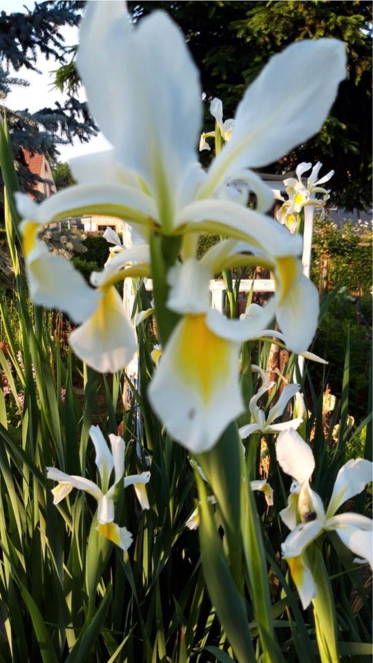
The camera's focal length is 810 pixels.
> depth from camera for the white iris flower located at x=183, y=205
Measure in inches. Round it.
10
